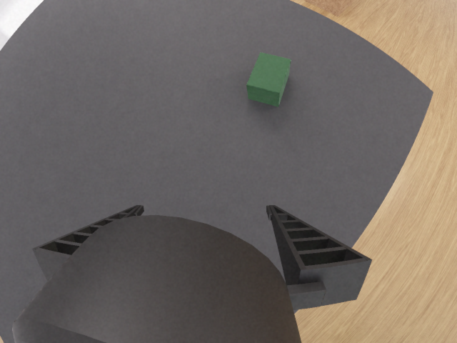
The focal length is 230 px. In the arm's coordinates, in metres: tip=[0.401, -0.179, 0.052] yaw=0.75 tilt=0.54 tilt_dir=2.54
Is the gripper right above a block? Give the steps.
Block: pixel (268, 78)
Going straight down, the gripper lands at: (217, 213)
Error right in the picture ≈ 0.054 m
Error up in the picture ≈ 0.124 m
Picture right, in the arm's axes = (cos(yaw), sin(yaw)) = (cos(0.75), sin(0.75)) = (0.732, 0.682)
Picture up, in the arm's axes = (-sin(yaw), cos(yaw)) = (-0.682, 0.732)
Move = error right × picture right + error up × picture up = 0.054 × (0.732, 0.682) + 0.124 × (-0.682, 0.732) = (-0.045, 0.128) m
Goal = tip + move = (0.401, -0.179) + (-0.045, 0.128) = (0.356, -0.051) m
Distance to move = √((-0.045)² + 0.128²) = 0.136 m
Lined up (within 0.02 m)? 0.136 ≥ 0.02, so no
